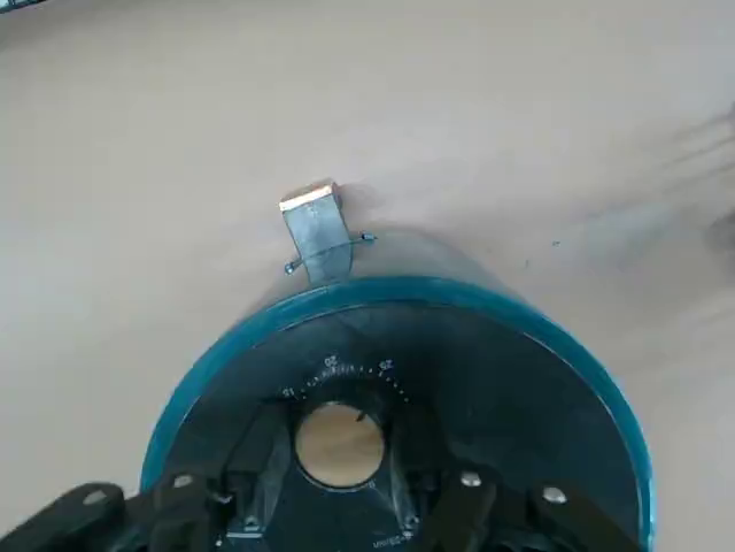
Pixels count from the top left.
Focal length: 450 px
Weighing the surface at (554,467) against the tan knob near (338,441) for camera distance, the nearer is the tan knob near (338,441).
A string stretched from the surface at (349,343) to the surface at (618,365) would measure 374 millimeters.
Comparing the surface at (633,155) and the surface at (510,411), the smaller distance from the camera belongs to the surface at (510,411).
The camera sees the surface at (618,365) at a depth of 434 millimeters.
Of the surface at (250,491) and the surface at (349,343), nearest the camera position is the surface at (250,491).
